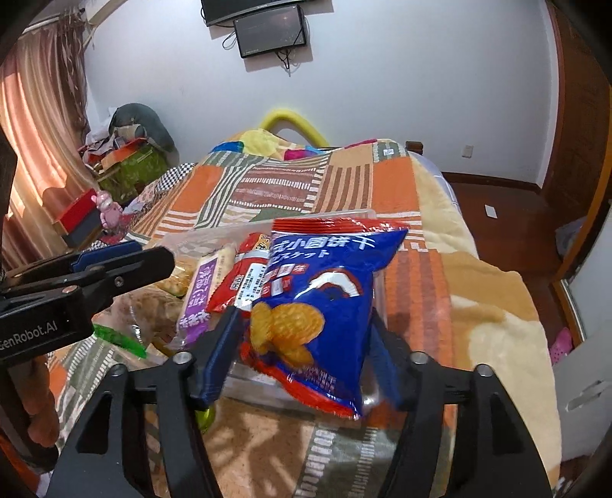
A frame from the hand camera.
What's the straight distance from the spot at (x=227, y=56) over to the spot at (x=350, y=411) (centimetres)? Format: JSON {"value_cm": 165.1}
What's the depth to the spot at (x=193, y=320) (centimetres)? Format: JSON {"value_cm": 15.4}
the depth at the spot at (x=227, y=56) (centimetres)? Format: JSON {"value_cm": 101.9}
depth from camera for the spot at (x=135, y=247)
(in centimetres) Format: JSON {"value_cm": 14.5}
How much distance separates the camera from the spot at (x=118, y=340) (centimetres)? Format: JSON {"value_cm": 14.1}
